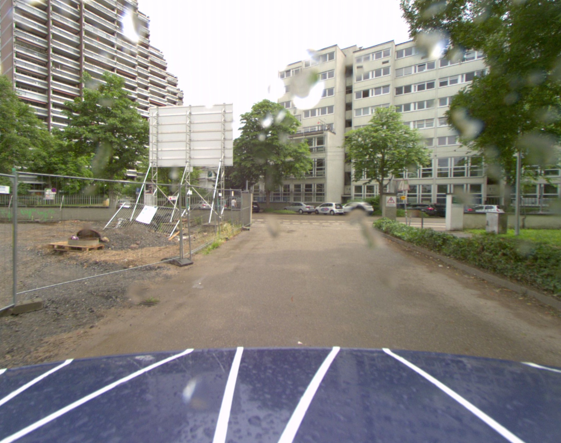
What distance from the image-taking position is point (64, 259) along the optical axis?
22.5 feet

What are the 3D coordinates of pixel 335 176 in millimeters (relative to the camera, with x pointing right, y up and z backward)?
(8023, 6956, -45032)

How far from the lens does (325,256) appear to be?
8821mm

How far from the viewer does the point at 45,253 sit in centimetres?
697

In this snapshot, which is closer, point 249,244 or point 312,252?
point 312,252

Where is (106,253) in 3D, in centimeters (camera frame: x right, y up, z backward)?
(-515, -96, -782)

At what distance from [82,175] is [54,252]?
3933cm

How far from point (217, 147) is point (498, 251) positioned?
12916 mm

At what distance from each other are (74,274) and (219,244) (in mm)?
4529

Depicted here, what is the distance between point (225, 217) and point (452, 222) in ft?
37.6

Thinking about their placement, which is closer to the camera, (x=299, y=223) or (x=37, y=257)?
(x=37, y=257)

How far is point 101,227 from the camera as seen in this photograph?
14.5 m

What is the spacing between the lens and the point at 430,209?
3369cm

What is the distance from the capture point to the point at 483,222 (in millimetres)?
15333

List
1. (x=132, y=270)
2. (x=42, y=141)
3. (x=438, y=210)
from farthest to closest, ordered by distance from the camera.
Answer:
(x=438, y=210) > (x=42, y=141) > (x=132, y=270)

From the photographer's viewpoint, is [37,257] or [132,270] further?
[37,257]

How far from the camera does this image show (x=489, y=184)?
45078 mm

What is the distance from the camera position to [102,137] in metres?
17.5

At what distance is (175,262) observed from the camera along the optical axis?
7.02 metres

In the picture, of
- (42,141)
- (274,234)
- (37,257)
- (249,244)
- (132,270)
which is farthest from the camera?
(42,141)

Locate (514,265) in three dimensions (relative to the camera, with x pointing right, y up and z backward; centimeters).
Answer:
(382, -70, -541)

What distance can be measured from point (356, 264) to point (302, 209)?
2726cm

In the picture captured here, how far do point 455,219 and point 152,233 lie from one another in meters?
14.3
